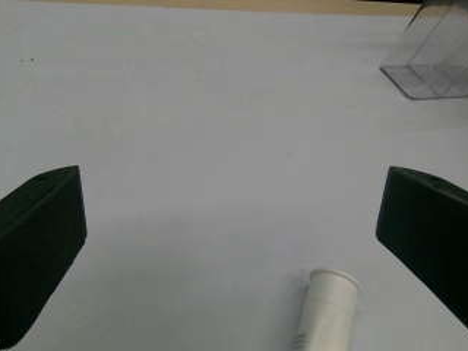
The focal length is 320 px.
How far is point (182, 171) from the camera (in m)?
0.220
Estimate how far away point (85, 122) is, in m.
0.232
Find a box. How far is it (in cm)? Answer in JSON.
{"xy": [457, 60], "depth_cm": 31.0}
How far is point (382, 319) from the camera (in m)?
0.180
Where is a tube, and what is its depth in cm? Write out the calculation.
Location: (328, 307)
Opposite edges: (302, 307), (353, 319)
Size in pixels = sqrt((353 - 302)**2 + (319 - 307)**2) = 52 px
Real size ~ 2.5 cm
Depth = focal length * real size / size in pixels = 320 * 2.5 / 52 = 15.4 cm
